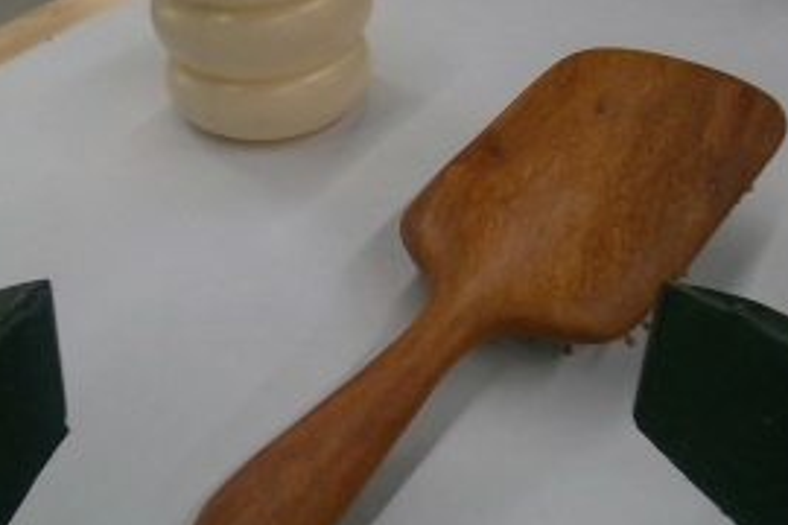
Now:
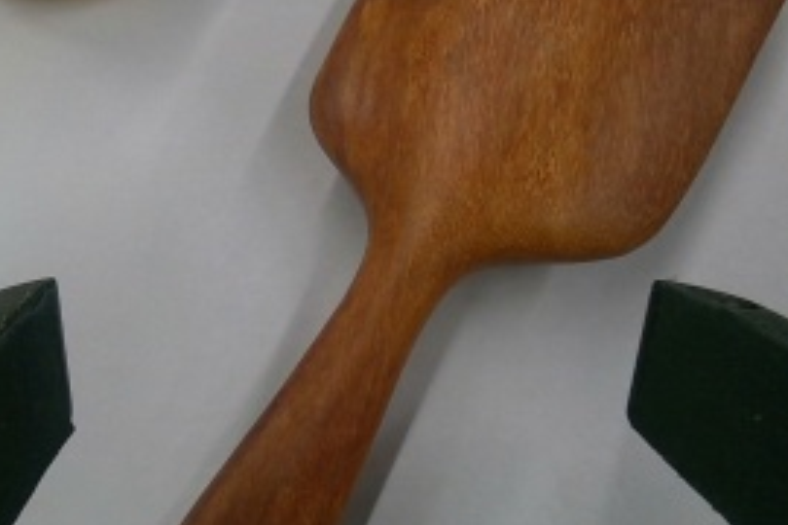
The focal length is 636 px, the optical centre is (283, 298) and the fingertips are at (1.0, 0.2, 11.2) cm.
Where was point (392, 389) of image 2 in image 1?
[426, 397]
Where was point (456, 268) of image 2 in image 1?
[484, 325]
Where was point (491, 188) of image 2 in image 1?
[515, 277]
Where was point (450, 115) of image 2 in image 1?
[495, 231]
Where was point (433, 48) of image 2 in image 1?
[490, 193]
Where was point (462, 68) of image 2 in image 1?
[507, 207]
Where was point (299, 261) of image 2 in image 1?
[371, 327]
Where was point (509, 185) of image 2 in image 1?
[528, 277]
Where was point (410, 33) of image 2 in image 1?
[477, 184]
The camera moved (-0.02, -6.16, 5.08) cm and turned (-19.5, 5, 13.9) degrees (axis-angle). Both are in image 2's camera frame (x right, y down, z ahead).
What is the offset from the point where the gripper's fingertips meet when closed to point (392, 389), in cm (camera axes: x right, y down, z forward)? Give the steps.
In image 1: (426, 397)
Lens distortion: small
Corrected for the turn = (426, 397) rotated by (19.5, -5, -13.9) degrees = (363, 150)
Shift in y = 150 - 389 = -239 px
Pixels from centre = 150 - 298 = -148 px
Depth = (focal length × move down - pixels from centre × move ahead) / shift = (636 × (-6.16) - (-148) × 5.08) / (-239) = (-3917.76 - (-751.84)) / (-239) = -3165.92 / (-239) = 13.2 cm
Right of the camera = (x - centre x) × depth / focal length = (392 - 283) × 13.2 / 636 = 2.3 cm
Down from the camera = (y - centre y) × depth / focal length = (389 - 298) × 13.2 / 636 = 1.9 cm
From the fingertips = (right, down, depth) - fingertips = (2.3, 1.9, 13.2) - (1.0, 0.2, 11.2) = (1.3, 1.7, 2.0) cm
If I closed now, would that point be between the fingertips? no
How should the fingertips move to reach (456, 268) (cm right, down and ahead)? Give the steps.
In image 1: (484, 325)
Lens distortion: small
Corrected for the turn = (484, 325) rotated by (19.5, -5, -13.9) degrees = (408, 61)
Shift in y = 61 - 268 = -207 px
Pixels from centre = 61 - 298 = -237 px
Depth = (focal length × move down - pixels from centre × move ahead) / shift = (636 × (-6.16) - (-237) × 5.08) / (-207) = (-3917.76 - (-1203.96)) / (-207) = -2713.8 / (-207) = 13.1 cm
Right of the camera = (x - centre x) × depth / focal length = (456 - 283) × 13.1 / 636 = 3.6 cm
Down from the camera = (y - centre y) × depth / focal length = (268 - 298) × 13.1 / 636 = -0.6 cm
From the fingertips = (right, down, depth) - fingertips = (3.6, -0.6, 13.1) - (1.0, 0.2, 11.2) = (2.6, -0.8, 1.9) cm
If I closed now, would that point be between the fingertips? no
